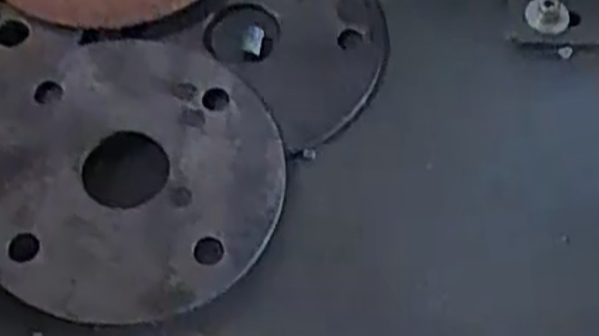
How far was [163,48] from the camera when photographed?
13.03 inches

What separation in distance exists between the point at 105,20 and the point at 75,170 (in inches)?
2.70

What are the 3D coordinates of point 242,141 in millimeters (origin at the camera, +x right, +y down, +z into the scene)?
(-21, -9, 316)

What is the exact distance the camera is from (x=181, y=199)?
11.97 inches

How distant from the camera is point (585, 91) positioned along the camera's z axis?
33.1 cm

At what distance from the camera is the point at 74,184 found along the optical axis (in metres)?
0.303

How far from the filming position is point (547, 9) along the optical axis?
0.337 metres

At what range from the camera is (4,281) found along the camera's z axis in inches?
11.22

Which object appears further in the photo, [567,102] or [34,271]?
[567,102]

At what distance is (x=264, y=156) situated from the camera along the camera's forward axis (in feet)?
1.024

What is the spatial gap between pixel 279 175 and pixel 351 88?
0.146 ft

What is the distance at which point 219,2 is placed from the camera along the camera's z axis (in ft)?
1.154

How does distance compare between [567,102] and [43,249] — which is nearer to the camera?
[43,249]

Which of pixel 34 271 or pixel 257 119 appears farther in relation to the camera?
pixel 257 119

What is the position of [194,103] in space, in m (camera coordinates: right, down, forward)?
(-0.038, -0.024, 0.321)

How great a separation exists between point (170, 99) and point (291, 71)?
47 mm

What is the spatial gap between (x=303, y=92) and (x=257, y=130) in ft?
0.074

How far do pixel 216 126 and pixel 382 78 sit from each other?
0.223 feet

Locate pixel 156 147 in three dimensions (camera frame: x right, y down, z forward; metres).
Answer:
(-0.051, -0.007, 0.313)

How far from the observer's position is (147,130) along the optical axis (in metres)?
0.316
